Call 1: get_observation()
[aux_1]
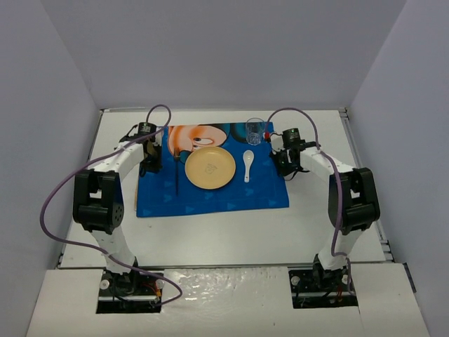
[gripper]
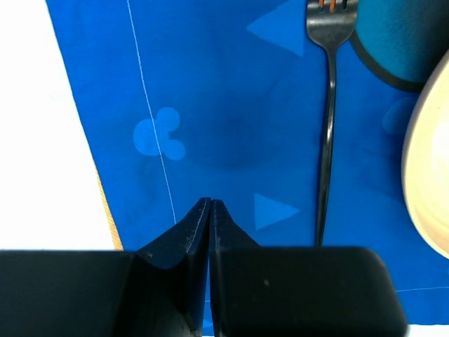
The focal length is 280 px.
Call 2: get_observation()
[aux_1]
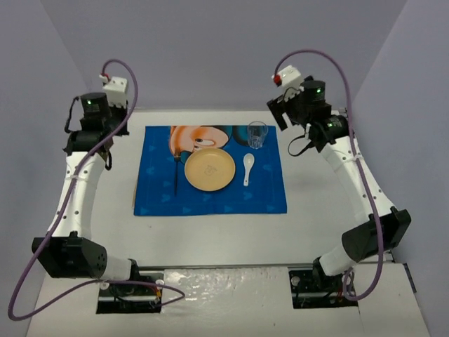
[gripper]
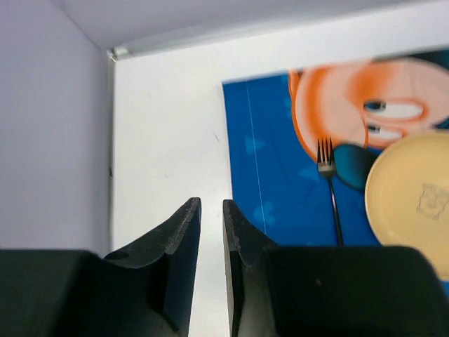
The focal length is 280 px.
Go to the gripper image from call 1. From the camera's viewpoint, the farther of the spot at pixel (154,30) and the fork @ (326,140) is the fork @ (326,140).
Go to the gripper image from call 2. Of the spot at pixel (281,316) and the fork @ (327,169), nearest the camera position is the spot at pixel (281,316).
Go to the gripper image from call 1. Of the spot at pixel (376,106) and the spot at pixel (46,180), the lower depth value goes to the spot at pixel (376,106).
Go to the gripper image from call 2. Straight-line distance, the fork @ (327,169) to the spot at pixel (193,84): 27.1 centimetres.
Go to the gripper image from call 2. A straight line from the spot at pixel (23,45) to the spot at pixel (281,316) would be 49.0 centimetres long.
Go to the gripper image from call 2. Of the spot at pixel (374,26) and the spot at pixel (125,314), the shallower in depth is the spot at pixel (125,314).
